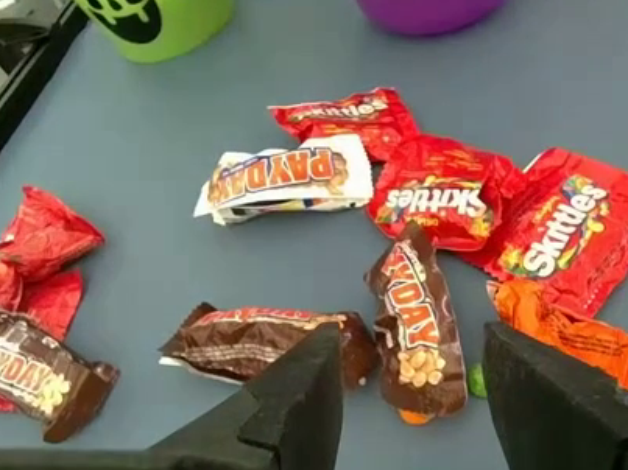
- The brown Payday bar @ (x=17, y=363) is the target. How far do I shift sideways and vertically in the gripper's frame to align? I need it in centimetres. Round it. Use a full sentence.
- To center the brown Payday bar @ (x=17, y=363) on the tool axis, the gripper moves 18 cm left and 7 cm down.
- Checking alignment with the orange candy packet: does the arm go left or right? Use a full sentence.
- Horizontally, the orange candy packet is offset from the gripper to the right.
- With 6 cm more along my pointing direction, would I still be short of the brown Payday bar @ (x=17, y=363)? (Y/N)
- Y
